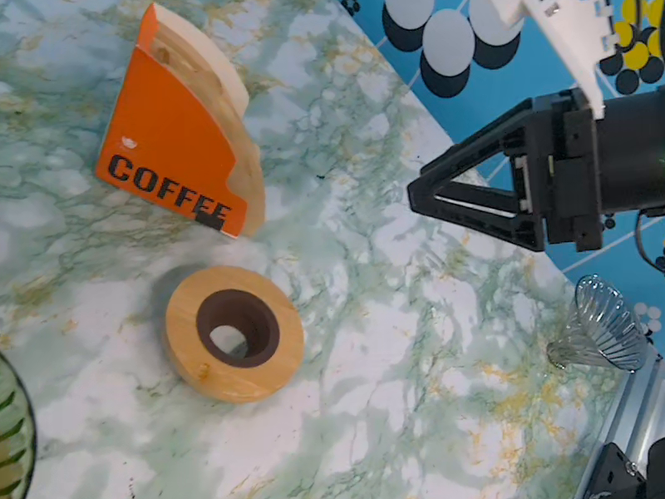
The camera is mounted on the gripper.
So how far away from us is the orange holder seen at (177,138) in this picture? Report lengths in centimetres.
43 cm
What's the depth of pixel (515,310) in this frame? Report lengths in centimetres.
62 cm
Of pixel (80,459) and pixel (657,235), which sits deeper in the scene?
pixel (657,235)
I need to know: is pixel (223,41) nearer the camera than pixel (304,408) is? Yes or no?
no
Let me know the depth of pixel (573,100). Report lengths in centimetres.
27 cm
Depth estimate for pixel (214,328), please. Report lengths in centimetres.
43 cm
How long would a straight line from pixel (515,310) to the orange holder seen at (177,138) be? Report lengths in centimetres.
40 cm
